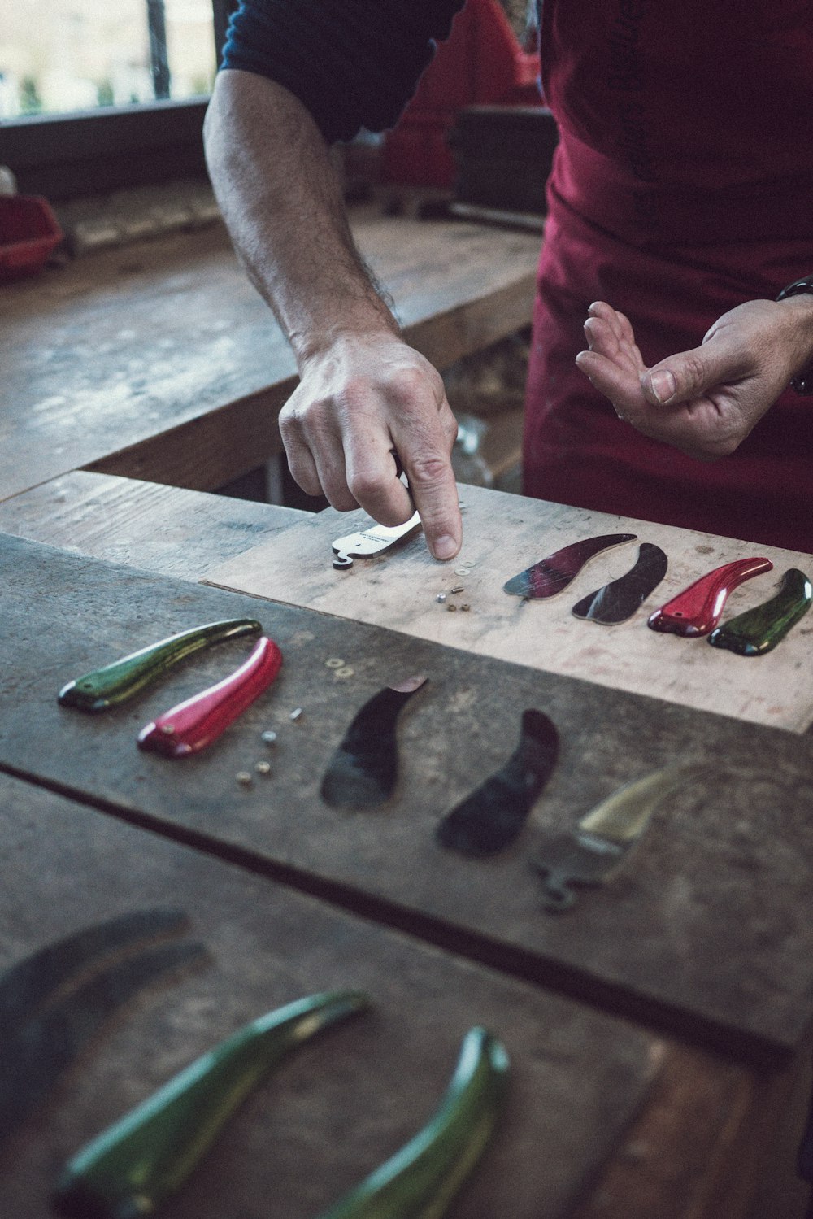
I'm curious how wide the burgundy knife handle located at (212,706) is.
0.022 m
